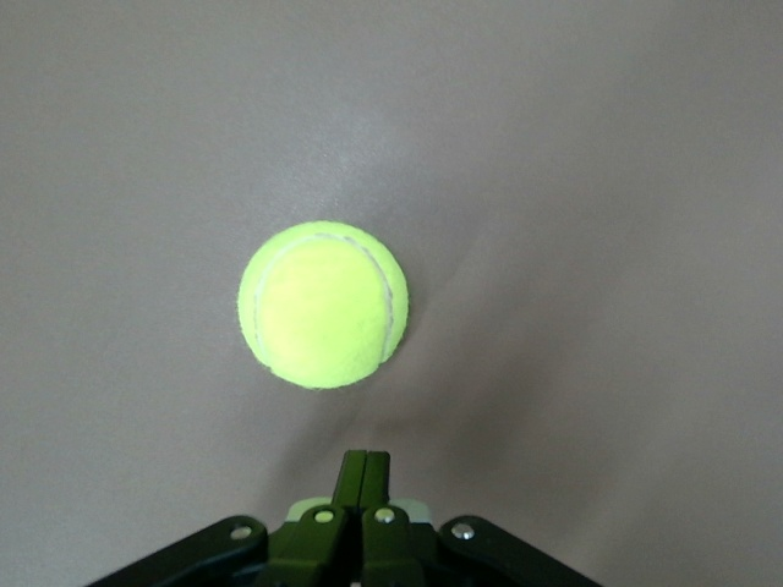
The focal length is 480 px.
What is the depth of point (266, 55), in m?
0.21
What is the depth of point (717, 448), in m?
0.23
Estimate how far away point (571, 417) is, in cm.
22.9
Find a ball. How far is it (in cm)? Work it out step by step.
Position in the image: (324, 303)
Endpoints: (237, 305), (409, 305)
Apparent size = 409 - 237 = 172 px
True size: about 6.5 cm
Depth = focal length * true size / apparent size = 480 * 6.5 / 172 = 18.1 cm
